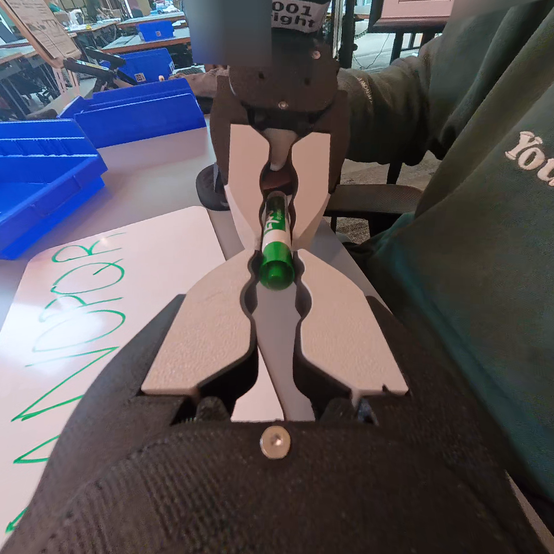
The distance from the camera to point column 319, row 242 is 29.6 cm.
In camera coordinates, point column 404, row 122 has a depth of 31.3 cm.
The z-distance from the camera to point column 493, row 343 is 16.4 cm.
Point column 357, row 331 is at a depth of 8.1 cm.
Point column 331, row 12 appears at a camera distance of 76.9 cm.
